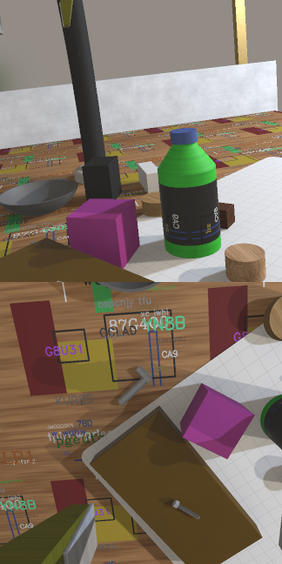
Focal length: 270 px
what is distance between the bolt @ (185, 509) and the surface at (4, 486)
10.2 inches
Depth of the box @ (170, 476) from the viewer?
13.7 inches
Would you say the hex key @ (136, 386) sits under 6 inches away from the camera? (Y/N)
N
